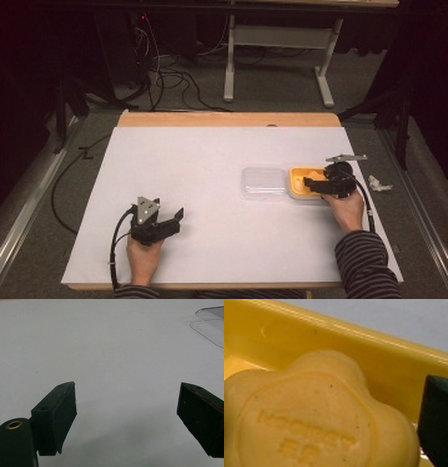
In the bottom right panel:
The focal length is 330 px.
The z-distance from the camera to the flower-shaped yellow soap bar at column 310, row 446 is 8.7cm.
The distance separating the flower-shaped yellow soap bar at column 310, row 446 and the spot at pixel column 432, row 311 is roughly 11.2cm.
Seen from the camera, of the spot at pixel column 317, row 454 and the spot at pixel column 336, row 313 the further one is the spot at pixel column 336, row 313.
Seen from the camera, the spot at pixel column 266, row 394 lies at a depth of 9.4cm.
The actual distance between the spot at pixel column 266, row 394 and the spot at pixel column 336, row 313 is close to 8.5cm.
Along the depth axis, the spot at pixel column 432, row 311 lies beyond the spot at pixel column 433, row 376 by 5.6cm.
